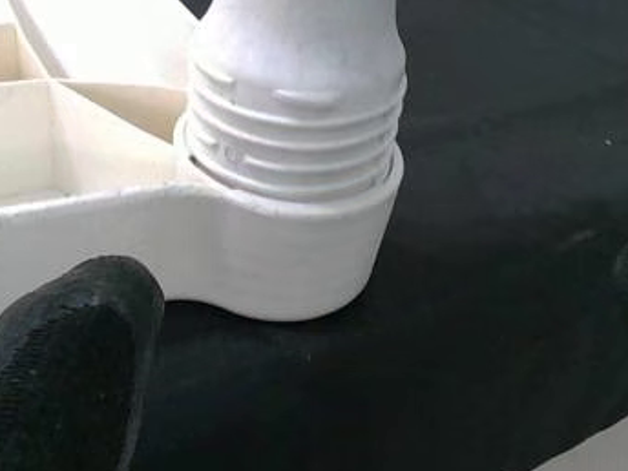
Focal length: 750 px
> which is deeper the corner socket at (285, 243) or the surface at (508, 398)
The surface at (508, 398).
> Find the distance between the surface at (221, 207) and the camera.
18.9 cm.
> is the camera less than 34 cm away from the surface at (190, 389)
Yep.
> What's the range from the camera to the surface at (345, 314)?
22.8 cm.
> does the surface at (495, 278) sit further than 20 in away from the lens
Nope.
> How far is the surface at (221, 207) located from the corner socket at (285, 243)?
2.0 cm.
